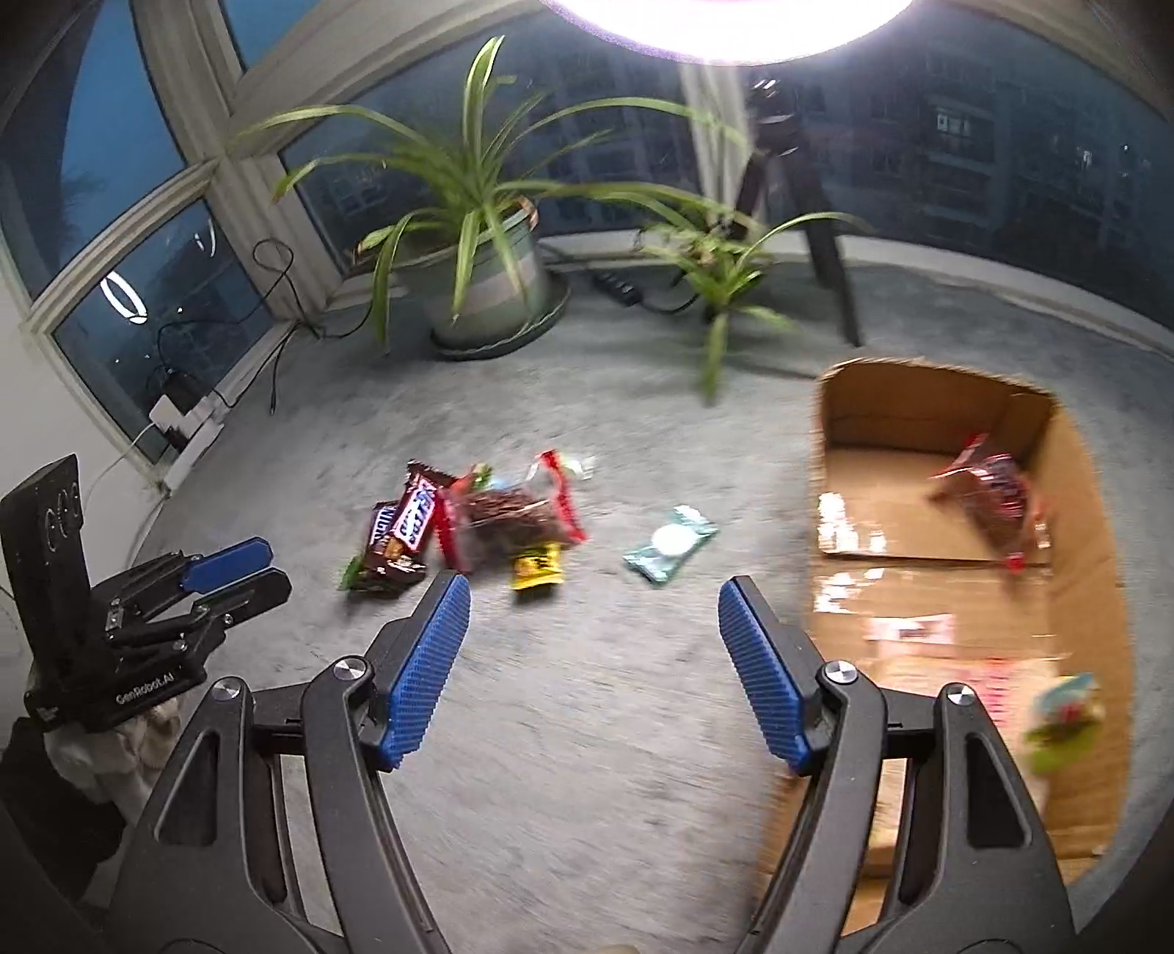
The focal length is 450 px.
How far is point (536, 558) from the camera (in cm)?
24.9
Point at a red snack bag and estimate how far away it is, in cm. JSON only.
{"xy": [486, 525], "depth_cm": 24.8}
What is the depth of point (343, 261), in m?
0.673
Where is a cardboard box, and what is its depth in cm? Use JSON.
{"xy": [894, 555], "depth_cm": 19.4}
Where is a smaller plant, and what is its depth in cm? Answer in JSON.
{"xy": [719, 266], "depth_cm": 27.4}
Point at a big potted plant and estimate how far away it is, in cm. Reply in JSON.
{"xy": [483, 282], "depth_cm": 35.4}
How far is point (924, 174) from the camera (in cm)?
28.4
